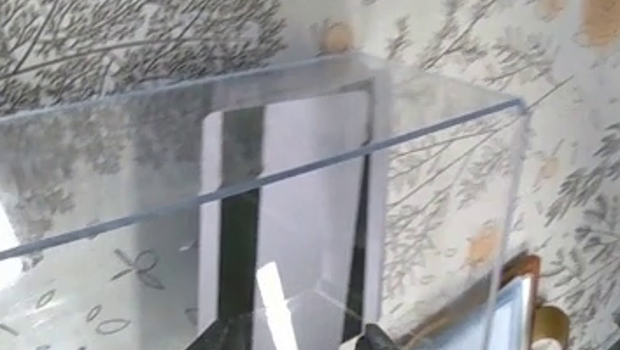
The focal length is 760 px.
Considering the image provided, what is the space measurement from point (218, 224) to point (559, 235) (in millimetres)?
208

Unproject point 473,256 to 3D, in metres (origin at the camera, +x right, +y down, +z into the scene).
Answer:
(0.070, 0.035, 0.320)

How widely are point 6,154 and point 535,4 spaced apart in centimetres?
20.1

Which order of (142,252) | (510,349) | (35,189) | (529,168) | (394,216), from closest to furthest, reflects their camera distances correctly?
(35,189) → (142,252) → (394,216) → (529,168) → (510,349)

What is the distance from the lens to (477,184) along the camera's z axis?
30.4cm

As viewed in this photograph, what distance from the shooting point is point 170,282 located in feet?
0.715

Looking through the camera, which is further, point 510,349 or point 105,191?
point 510,349

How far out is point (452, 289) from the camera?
320mm

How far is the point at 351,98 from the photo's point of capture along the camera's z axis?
220 mm

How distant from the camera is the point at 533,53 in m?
0.298

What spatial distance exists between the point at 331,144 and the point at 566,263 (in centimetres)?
21.6

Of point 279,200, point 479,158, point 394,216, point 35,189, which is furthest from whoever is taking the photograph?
point 479,158

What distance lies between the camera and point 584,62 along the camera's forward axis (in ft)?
1.064

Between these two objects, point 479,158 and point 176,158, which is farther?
point 479,158

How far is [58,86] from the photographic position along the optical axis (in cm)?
17.8

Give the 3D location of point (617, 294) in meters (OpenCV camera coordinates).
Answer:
(0.180, 0.071, 0.436)

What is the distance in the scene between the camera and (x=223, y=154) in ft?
0.643

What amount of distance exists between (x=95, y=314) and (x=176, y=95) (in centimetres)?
6.4

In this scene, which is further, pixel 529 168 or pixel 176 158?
pixel 529 168

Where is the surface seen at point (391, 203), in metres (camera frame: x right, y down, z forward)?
(0.029, 0.011, 0.274)

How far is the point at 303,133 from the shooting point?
0.676 ft

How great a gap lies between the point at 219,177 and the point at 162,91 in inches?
1.06

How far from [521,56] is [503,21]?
0.066ft
